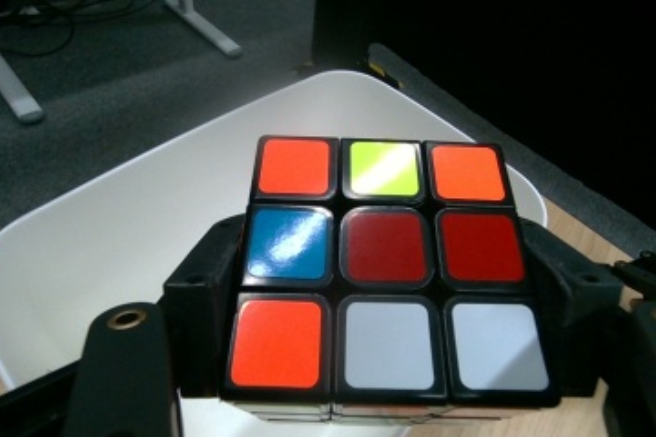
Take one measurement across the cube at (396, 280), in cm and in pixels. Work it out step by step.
True span ≈ 6.0 cm
Edge pixels: (233, 276), (532, 284)
Span in the image = √((532 − 233)² + (284 − 276)²) = 299 px
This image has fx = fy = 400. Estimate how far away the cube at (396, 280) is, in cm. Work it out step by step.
Depth = focal length × true span / span in the image = 400 × 6.0 / 299 = 8.0 cm
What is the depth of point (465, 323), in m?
0.07
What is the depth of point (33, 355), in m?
0.18
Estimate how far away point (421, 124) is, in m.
0.28
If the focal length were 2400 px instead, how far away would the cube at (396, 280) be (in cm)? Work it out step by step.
Depth = focal length × true span / span in the image = 2400 × 6.0 / 299 = 48.2 cm
